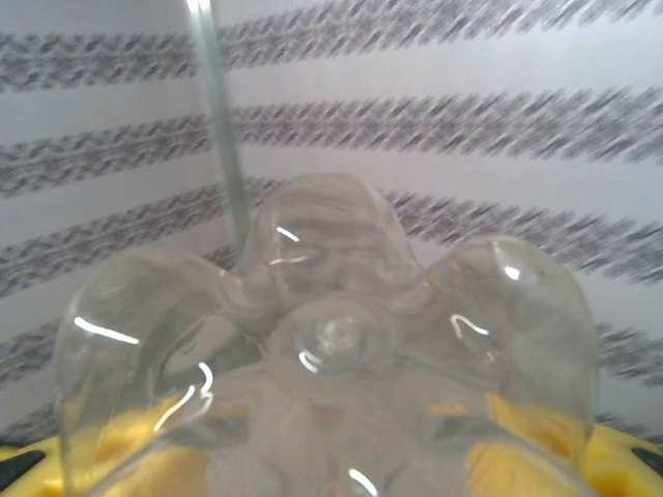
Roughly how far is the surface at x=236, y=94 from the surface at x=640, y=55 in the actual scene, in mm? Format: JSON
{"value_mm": 610}
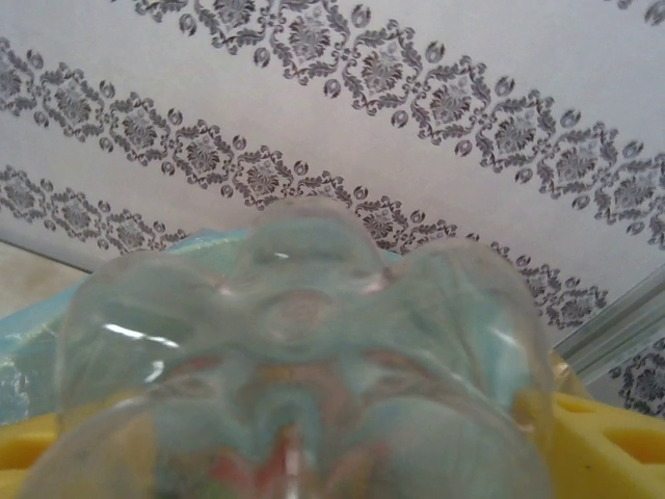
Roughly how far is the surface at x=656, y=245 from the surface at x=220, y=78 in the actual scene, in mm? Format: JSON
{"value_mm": 419}
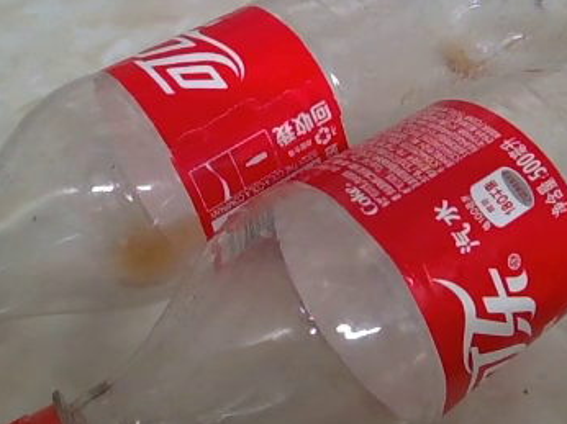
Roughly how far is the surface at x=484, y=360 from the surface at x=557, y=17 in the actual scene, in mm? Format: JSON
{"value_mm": 125}
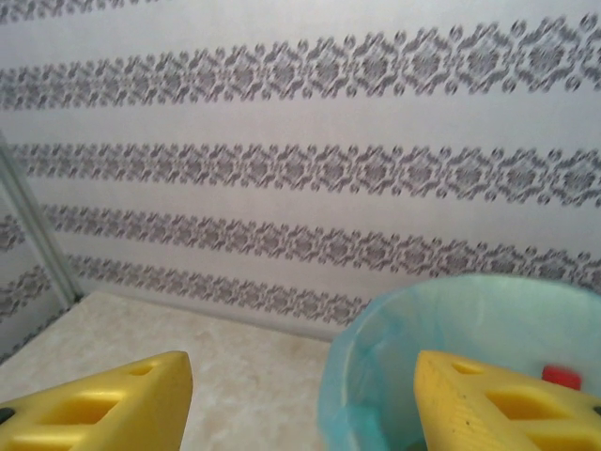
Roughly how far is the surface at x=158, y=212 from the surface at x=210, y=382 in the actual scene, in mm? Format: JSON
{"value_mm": 323}
